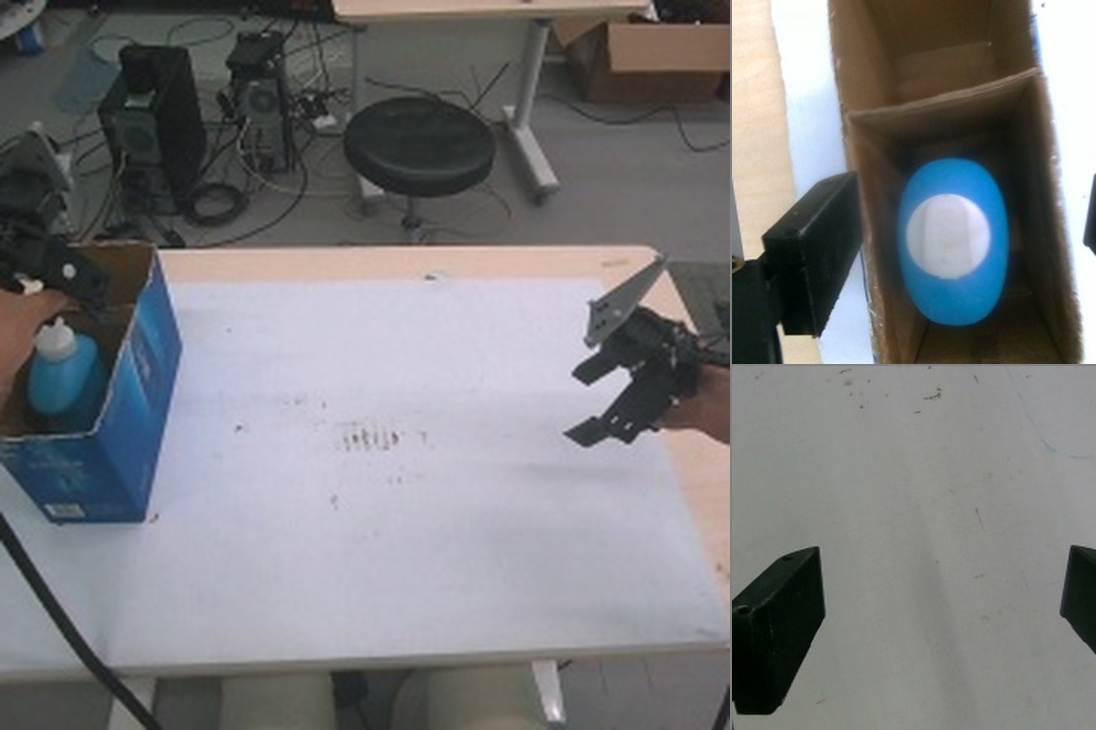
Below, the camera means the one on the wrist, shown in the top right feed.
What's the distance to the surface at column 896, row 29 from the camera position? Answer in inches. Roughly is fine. 11 inches
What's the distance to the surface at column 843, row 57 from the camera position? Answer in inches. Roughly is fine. 7 inches
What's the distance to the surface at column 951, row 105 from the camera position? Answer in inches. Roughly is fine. 7 inches
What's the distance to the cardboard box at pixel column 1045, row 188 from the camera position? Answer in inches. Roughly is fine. 6 inches
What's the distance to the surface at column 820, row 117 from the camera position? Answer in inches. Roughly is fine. 14 inches
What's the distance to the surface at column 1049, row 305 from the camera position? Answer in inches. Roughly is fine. 8 inches
